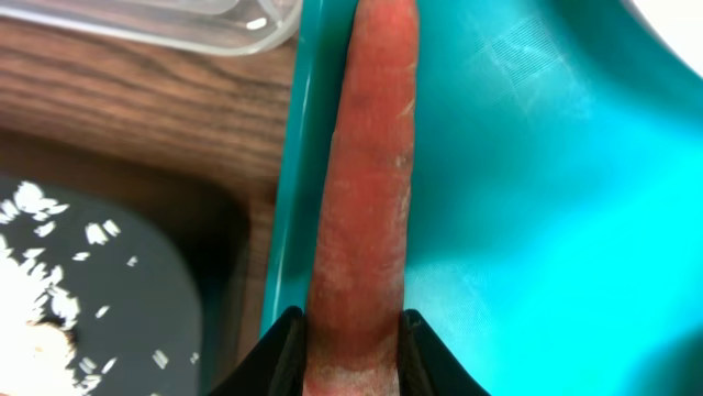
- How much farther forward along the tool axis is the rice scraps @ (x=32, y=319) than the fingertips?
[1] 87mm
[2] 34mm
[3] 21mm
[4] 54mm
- 2
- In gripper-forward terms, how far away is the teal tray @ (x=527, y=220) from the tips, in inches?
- 0.8in
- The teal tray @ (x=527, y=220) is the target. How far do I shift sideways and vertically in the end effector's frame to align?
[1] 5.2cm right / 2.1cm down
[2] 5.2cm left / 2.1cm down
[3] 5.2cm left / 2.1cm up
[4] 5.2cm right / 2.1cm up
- 4
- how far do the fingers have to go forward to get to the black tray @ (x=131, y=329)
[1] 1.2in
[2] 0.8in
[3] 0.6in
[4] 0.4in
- 1
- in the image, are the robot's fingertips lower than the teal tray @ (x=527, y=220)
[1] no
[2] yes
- 2
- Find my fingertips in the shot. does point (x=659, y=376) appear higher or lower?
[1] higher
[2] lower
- 2
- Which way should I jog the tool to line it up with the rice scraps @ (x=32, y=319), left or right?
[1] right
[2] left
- 2
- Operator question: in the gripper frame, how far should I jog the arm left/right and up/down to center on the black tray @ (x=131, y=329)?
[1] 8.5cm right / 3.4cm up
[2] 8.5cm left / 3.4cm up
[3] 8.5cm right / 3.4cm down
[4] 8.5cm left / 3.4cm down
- 4
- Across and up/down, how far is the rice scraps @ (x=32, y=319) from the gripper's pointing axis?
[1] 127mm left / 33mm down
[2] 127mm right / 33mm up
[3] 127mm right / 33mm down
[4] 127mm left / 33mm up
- 1
